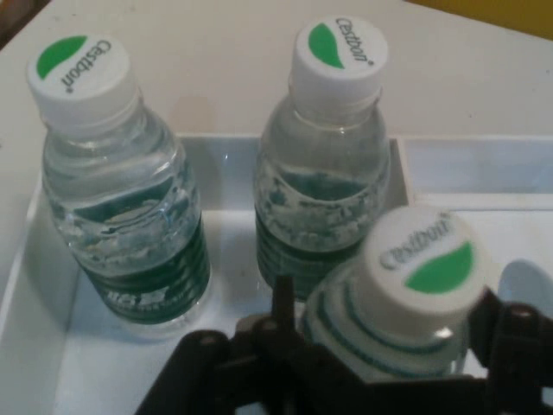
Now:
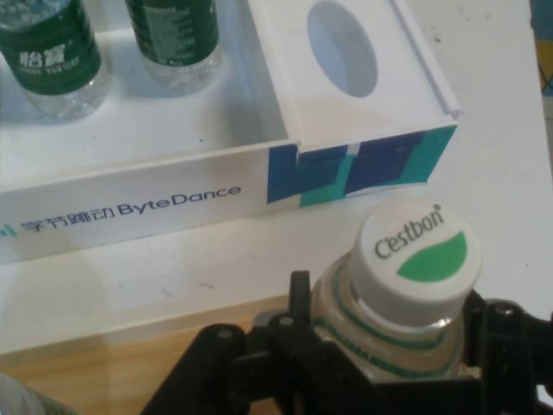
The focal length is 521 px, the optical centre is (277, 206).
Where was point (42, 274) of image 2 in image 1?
out of view
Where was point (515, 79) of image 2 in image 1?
out of view
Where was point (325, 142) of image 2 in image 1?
out of view
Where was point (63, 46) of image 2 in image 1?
[166, 288]
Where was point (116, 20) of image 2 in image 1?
[233, 201]
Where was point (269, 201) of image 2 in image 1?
out of view
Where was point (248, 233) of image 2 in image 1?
out of view
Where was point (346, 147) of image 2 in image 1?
out of view
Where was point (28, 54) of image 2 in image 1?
[120, 294]
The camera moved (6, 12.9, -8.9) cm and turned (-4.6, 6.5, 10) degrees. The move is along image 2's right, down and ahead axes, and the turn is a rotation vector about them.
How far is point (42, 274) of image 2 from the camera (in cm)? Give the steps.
Same point in image 1: out of view, so can't triangulate
Depth ≈ 33.1 cm
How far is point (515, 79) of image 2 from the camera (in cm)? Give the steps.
Same point in image 1: out of view, so can't triangulate
Depth ≈ 43.9 cm
